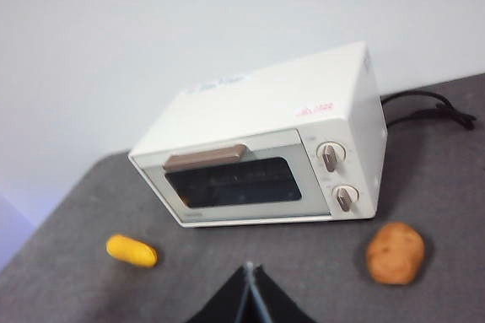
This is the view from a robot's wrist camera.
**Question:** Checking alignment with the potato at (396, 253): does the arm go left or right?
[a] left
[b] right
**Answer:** [b] right

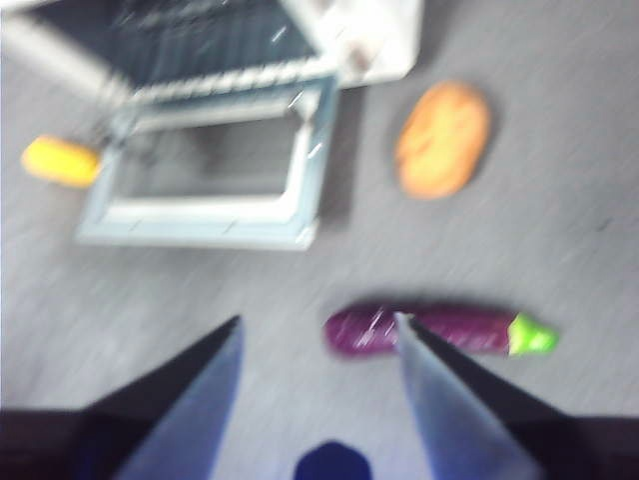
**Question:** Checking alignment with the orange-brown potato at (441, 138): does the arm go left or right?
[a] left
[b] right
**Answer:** [b] right

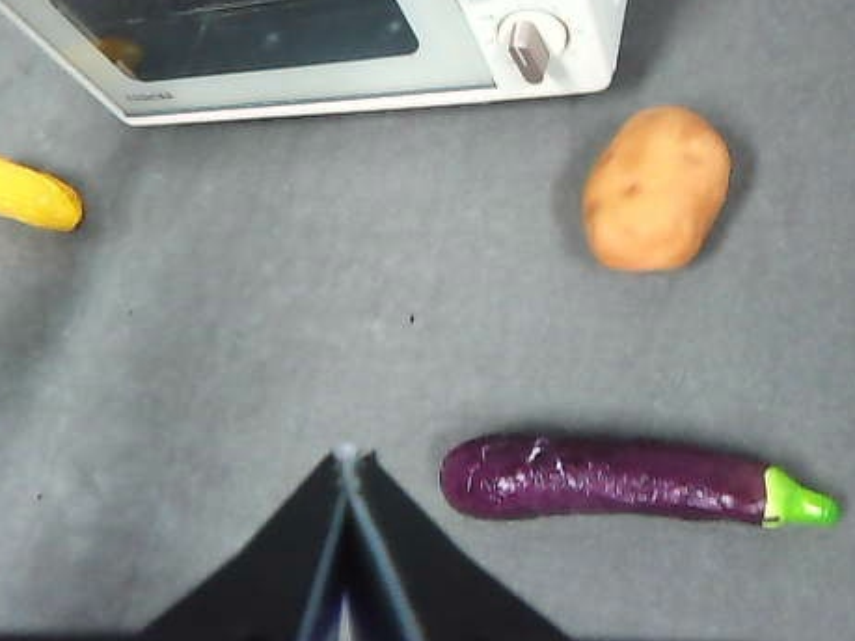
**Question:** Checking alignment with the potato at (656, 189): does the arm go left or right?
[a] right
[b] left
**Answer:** [a] right

